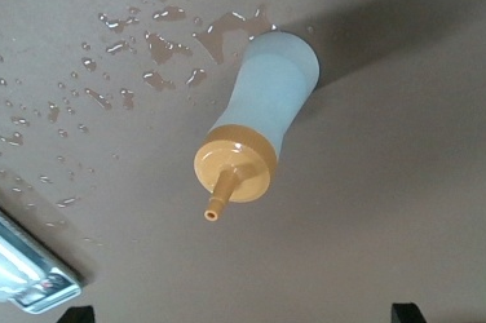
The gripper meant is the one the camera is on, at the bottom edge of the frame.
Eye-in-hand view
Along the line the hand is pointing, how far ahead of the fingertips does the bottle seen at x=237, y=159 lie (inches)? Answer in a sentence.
The forward offset of the bottle seen at x=237, y=159 from the gripper's fingertips along the tool axis is 6.4 inches.

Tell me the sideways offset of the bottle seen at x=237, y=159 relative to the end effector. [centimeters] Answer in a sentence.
The arm's lateral step to align the jaws with the bottle seen at x=237, y=159 is 1.4 centimeters to the left.

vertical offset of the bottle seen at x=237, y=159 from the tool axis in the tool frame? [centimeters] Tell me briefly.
Move the gripper 2.1 centimeters up.

